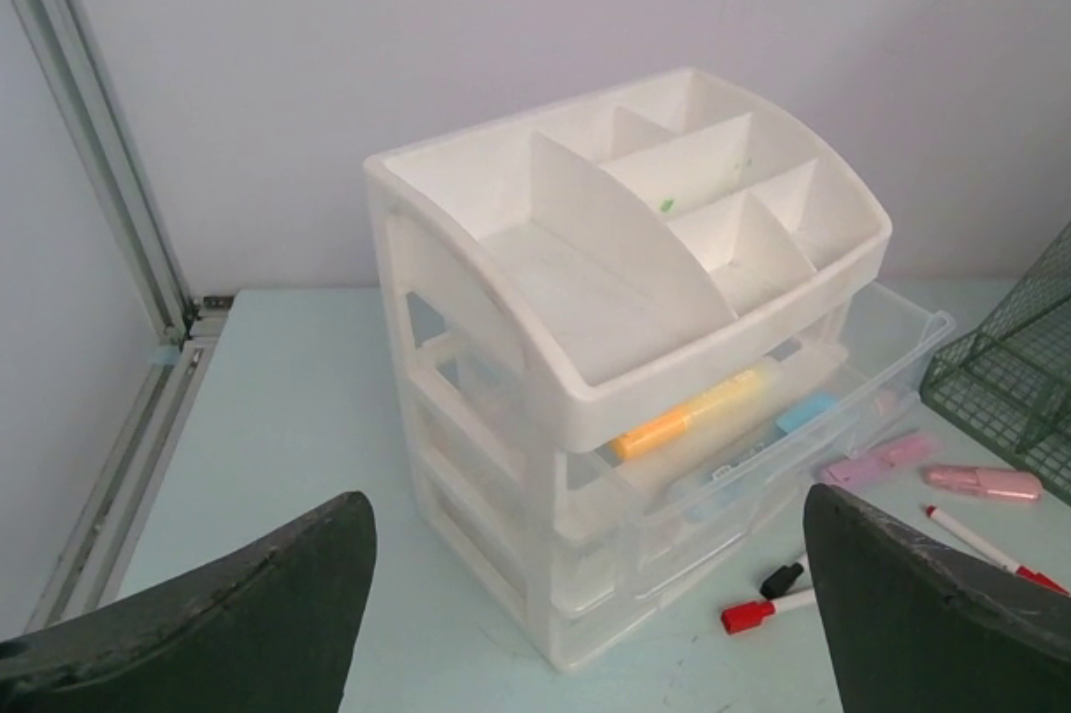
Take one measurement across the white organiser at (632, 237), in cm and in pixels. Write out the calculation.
True size ≈ 31.2 cm
Edge pixels: (412, 466), (818, 140)
Apparent size = sqrt((818 - 412)^2 + (466 - 140)^2) = 521 px
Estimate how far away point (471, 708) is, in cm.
43.9
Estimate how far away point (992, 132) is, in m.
0.684
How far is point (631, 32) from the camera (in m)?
0.593
